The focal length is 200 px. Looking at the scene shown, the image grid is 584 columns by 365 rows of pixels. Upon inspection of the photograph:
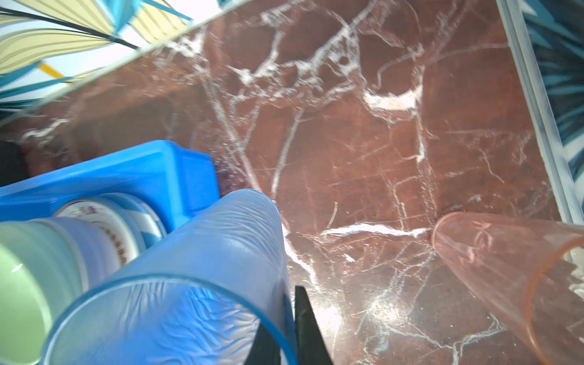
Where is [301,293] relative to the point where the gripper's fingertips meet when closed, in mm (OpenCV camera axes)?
(7, -5, -8)

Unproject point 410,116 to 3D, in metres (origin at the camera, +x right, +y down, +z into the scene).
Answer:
(0.150, -0.071, 0.251)

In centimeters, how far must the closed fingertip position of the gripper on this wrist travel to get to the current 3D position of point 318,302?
21.6

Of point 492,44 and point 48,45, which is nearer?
point 492,44

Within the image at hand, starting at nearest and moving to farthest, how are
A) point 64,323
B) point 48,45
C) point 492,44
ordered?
point 64,323, point 492,44, point 48,45

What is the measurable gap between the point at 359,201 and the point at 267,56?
0.225 m

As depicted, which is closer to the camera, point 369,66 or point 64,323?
point 64,323

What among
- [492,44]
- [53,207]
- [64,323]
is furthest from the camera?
[53,207]

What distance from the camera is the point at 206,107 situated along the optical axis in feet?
1.023

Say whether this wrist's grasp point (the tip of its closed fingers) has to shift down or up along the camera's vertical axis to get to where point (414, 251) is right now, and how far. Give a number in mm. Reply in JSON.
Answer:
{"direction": "down", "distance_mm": 33}

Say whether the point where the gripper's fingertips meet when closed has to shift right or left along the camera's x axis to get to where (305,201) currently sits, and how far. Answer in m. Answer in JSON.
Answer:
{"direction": "right", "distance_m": 0.027}

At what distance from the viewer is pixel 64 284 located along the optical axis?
219 millimetres

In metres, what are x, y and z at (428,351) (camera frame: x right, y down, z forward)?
(0.172, 0.196, 0.249)

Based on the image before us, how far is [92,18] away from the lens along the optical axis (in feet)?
0.972

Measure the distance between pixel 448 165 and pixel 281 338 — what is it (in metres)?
0.268

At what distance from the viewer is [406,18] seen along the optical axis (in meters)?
0.251

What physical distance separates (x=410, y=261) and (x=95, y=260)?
0.387 m

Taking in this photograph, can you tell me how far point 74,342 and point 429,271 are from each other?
0.307m

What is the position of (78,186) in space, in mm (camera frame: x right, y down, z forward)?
(-301, 11, 296)

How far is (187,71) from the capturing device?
0.319 m

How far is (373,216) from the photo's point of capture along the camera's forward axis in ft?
0.857

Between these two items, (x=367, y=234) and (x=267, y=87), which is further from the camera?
(x=267, y=87)

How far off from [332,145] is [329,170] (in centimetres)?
3.1

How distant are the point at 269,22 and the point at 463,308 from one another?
41.9 centimetres

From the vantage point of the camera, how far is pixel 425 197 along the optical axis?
24.8cm

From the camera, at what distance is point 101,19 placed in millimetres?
301

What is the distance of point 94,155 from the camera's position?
1.188 ft
